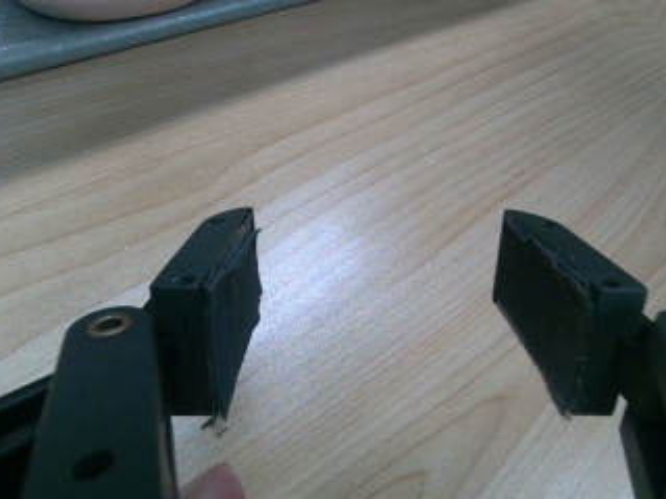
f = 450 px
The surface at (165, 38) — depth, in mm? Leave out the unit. 198
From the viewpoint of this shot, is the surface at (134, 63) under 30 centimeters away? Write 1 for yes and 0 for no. 1
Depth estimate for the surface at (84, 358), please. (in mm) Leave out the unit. 67
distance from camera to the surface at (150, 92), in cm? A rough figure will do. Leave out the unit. 18
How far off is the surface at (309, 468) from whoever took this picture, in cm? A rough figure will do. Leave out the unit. 13
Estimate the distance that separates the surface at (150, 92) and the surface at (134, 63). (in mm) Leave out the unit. 17
